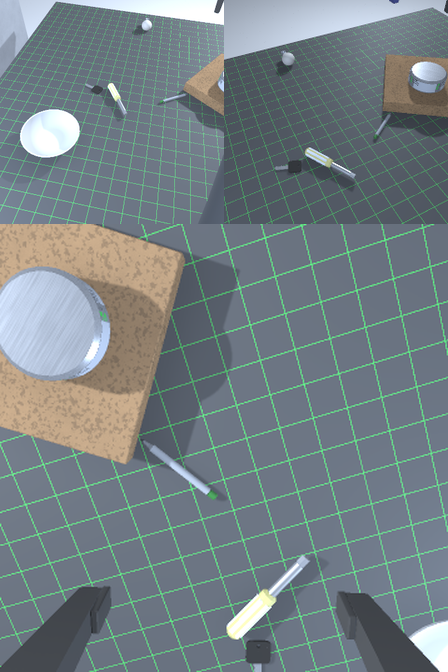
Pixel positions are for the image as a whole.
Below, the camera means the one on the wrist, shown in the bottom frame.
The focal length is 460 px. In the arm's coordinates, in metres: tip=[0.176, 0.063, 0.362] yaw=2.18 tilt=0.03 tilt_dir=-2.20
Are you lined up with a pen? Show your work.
Pen: pixel (180, 469)
Spot straight below the gripper: (229, 439)
Gap right in the image ≈ -0.045 m
Gap up in the image ≈ -0.028 m
Image right, in the arm's axes = (cos(yaw), sin(yaw)) = (cos(2.18), sin(2.18)) = (-0.572, 0.820)
Image up, in the arm's axes = (-sin(yaw), cos(yaw)) = (-0.820, -0.572)
Move = gap right × image right + gap up × image up = -0.045 × (-0.572, 0.820) + (-0.028) × (-0.820, -0.572) = (0.049, -0.021) m
Goal = tip + move = (0.176, 0.063) + (0.049, -0.021) = (0.225, 0.042) m
Distance to move = √(0.049² + (-0.021)²) = 0.053 m
Lined up (within 0.02 m)? 0.053 ≥ 0.02, so no
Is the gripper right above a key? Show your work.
Key: pixel (258, 656)
Spot straight below the gripper: (229, 439)
Gap right in the image ≈ 0.034 m
Gap up in the image ≈ -0.229 m
Image right, in the arm's axes = (cos(yaw), sin(yaw)) = (cos(2.18), sin(2.18)) = (-0.572, 0.820)
Image up, in the arm's axes = (-sin(yaw), cos(yaw)) = (-0.820, -0.572)
Move = gap right × image right + gap up × image up = 0.034 × (-0.572, 0.820) + (-0.229) × (-0.820, -0.572) = (0.168, 0.159) m
Goal = tip + move = (0.176, 0.063) + (0.168, 0.159) = (0.344, 0.222) m
Distance to move = √(0.168² + 0.159²) = 0.231 m
Lined up (within 0.02 m)? 0.231 ≥ 0.02, so no
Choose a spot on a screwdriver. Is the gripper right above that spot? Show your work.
Screwdriver: pixel (261, 602)
Spot straight below the gripper: (229, 439)
Gap right in the image ≈ 0.035 m
Gap up in the image ≈ -0.159 m
Image right, in the arm's axes = (cos(yaw), sin(yaw)) = (cos(2.18), sin(2.18)) = (-0.572, 0.820)
Image up, in the arm's axes = (-sin(yaw), cos(yaw)) = (-0.820, -0.572)
Move = gap right × image right + gap up × image up = 0.035 × (-0.572, 0.820) + (-0.159) × (-0.820, -0.572) = (0.110, 0.120) m
Goal = tip + move = (0.176, 0.063) + (0.110, 0.120) = (0.286, 0.183) m
Distance to move = √(0.110² + 0.120²) = 0.163 m
Lined up (within 0.02 m)? 0.163 ≥ 0.02, so no
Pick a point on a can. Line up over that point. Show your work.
Can: pixel (50, 324)
Spot straight below the gripper: (229, 439)
Gap right in the image ≈ -0.138 m
Gap up in the image ≈ 0.098 m
Image right, in the arm's axes = (cos(yaw), sin(yaw)) = (cos(2.18), sin(2.18)) = (-0.572, 0.820)
Image up, in the arm's axes = (-sin(yaw), cos(yaw)) = (-0.820, -0.572)
Move = gap right × image right + gap up × image up = -0.138 × (-0.572, 0.820) + 0.098 × (-0.820, -0.572) = (-0.001, -0.169) m
Goal = tip + move = (0.176, 0.063) + (-0.001, -0.169) = (0.175, -0.106) m
Distance to move = √((-0.001)² + (-0.169)²) = 0.169 m
Lined up before moving (within 0.02 m)? 0.169 ≥ 0.02, so no
